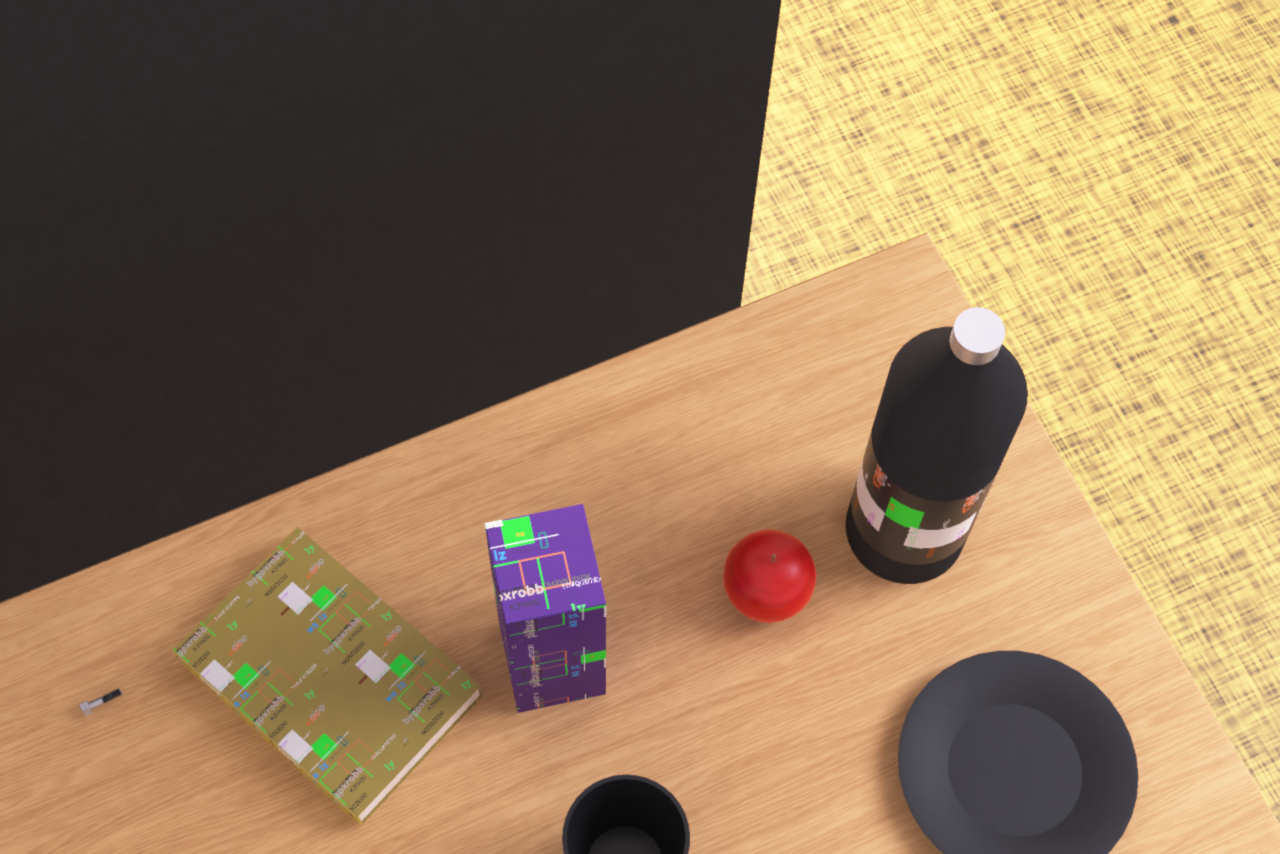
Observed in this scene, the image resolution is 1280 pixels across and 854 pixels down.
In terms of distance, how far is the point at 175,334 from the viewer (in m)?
1.717

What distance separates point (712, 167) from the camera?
1.876 metres

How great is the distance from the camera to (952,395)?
117.6 cm

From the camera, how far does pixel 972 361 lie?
1.152 meters

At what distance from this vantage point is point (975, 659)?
1372mm

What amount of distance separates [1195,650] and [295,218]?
3.565ft

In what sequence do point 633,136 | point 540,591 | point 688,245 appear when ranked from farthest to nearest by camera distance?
point 688,245, point 633,136, point 540,591

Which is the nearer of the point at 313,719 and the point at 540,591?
the point at 540,591

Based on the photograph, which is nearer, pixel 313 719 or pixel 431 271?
pixel 313 719

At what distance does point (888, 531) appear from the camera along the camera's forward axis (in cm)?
134.0

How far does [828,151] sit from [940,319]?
0.900m

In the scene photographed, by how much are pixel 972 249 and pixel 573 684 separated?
114.0cm

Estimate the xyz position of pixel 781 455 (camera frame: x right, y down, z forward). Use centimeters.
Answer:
(10.5, 2.1, 145.3)

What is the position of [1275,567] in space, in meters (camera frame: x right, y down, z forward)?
(0.699, 0.155, 2.149)

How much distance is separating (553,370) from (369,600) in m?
0.766

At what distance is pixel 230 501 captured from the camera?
204.6cm

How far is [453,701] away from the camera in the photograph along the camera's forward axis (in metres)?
1.343
